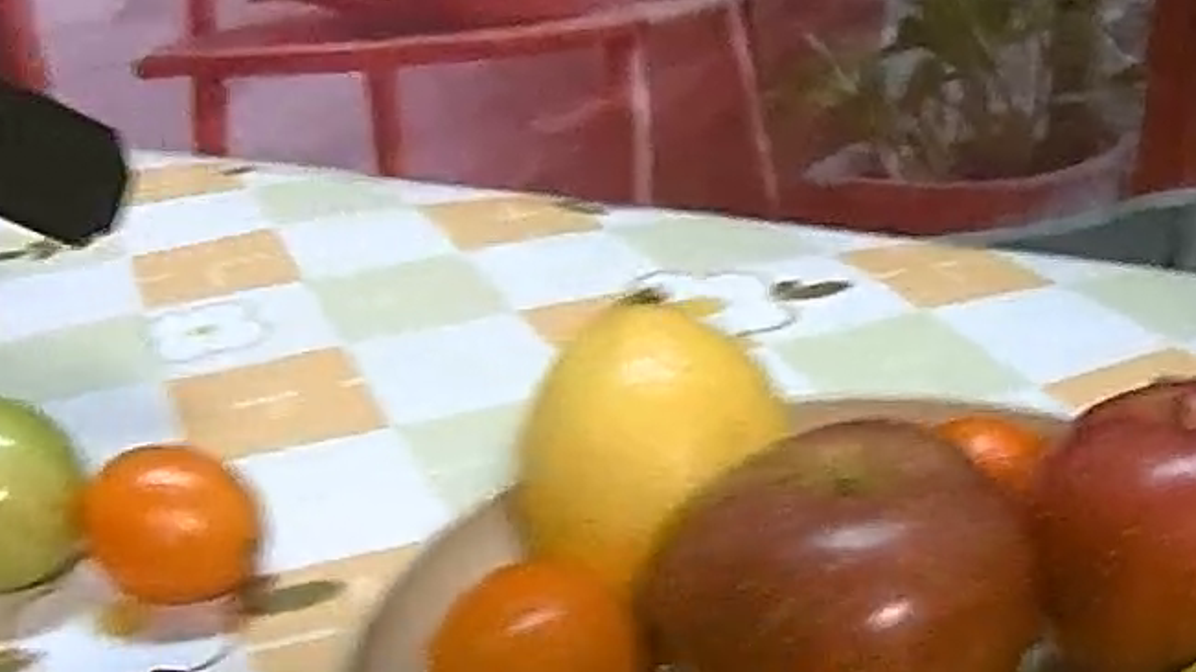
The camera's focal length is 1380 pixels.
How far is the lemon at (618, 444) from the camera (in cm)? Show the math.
Actual size: about 5.3 cm
Edges: (525, 538), (725, 337)
Apparent size = sqrt((725 - 525)^2 + (538 - 337)^2) = 284 px
Distance from the camera = focal length * actual size / apparent size = 1380 * 5.3 / 284 = 25.8 cm
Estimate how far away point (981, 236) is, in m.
1.121
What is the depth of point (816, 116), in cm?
104.3
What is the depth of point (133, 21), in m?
0.894
